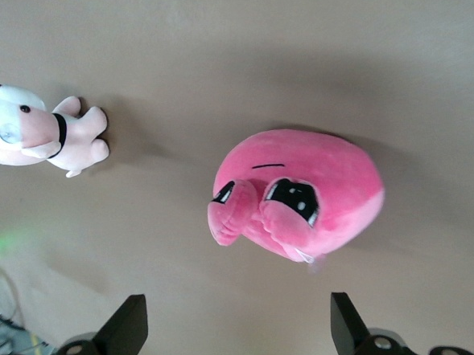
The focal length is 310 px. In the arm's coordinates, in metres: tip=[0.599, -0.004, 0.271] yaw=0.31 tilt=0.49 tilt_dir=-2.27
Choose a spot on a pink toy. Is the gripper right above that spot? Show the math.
Pink toy: at (302, 192)
Going straight down, the gripper lands at: (292, 223)
Gap right in the picture ≈ 0.001 m
Gap up in the picture ≈ 0.017 m
Picture right, in the arm's axes = (cos(yaw), sin(yaw)) = (cos(0.31), sin(0.31)) = (0.952, 0.305)
Picture up, in the arm's axes = (-sin(yaw), cos(yaw)) = (-0.305, 0.952)
Move = gap right * picture right + gap up * picture up = 0.001 * (0.952, 0.305) + 0.017 * (-0.305, 0.952) = (-0.004, 0.016) m
Goal = tip + move = (0.599, -0.004) + (-0.004, 0.016) = (0.595, 0.012) m
Length of the move = sqrt((-0.004)^2 + 0.016^2) = 0.016 m
Lined up (within 0.02 m)? 0.016 < 0.02, so yes
